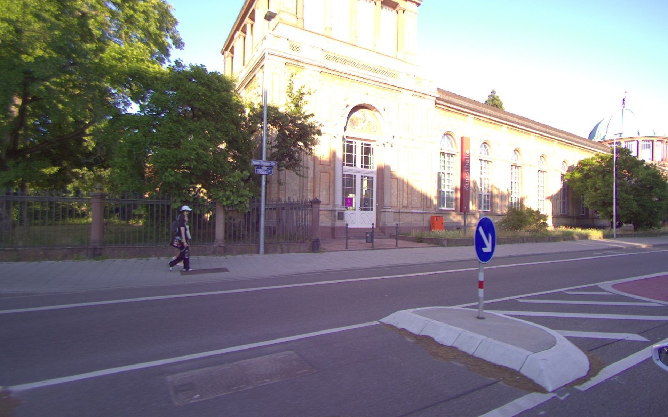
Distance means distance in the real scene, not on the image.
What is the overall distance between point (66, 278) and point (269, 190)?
1067 cm

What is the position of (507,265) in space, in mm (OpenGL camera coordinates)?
(5612, -1711, -11246)

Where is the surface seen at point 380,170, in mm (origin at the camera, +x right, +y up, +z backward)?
(2776, 2445, -21716)

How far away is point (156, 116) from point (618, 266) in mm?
15479

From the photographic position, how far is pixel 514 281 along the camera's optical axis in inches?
320

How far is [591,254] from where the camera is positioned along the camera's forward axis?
1473 centimetres

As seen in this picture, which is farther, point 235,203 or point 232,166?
point 232,166

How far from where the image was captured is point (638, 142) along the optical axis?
71709 mm

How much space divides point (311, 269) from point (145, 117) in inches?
268

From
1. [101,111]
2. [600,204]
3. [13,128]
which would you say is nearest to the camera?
[101,111]

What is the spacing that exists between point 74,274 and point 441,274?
9298 mm

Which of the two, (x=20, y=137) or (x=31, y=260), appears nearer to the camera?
(x=31, y=260)

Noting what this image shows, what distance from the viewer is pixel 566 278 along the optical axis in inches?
341

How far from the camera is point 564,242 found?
20.6 meters

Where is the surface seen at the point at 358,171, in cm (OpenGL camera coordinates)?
(137, 237, -2129)

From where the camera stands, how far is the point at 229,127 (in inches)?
468

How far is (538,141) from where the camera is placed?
1353 inches

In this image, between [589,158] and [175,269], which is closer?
[175,269]

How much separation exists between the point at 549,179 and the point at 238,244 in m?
34.9

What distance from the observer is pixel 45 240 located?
34.8 ft

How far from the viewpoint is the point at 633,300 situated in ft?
20.5

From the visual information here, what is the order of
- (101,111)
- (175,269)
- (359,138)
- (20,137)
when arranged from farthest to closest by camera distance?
(359,138), (20,137), (101,111), (175,269)

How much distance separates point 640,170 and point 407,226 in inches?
1003
